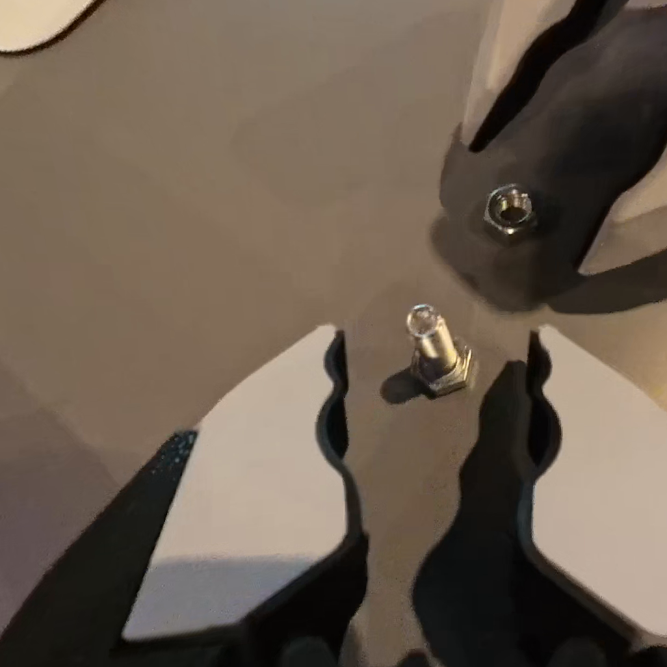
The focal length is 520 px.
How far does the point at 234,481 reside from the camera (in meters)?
0.085

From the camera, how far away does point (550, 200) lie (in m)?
0.166

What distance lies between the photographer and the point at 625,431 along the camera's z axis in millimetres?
83

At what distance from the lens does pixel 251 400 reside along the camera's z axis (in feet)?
0.342

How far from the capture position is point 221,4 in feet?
0.822

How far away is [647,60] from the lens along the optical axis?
173mm

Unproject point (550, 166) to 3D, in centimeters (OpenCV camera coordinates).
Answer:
(7.5, -5.7, 17.1)

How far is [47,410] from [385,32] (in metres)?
0.187

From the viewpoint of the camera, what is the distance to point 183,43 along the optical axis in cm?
24.9

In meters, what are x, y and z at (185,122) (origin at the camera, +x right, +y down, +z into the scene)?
(-0.054, -0.083, 0.231)

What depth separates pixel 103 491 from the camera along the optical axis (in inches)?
7.14

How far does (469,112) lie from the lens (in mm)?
150

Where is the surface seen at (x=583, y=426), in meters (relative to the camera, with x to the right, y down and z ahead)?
(0.045, 0.016, 0.086)
